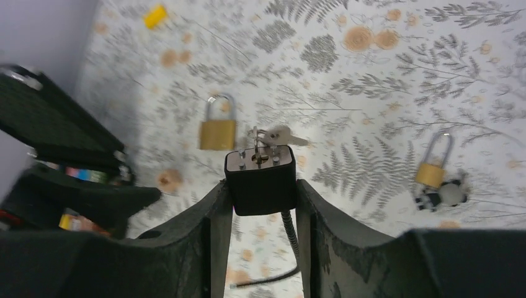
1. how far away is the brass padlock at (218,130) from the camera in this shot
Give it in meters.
0.455 m from the camera.
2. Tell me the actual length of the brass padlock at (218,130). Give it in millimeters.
close to 102 mm
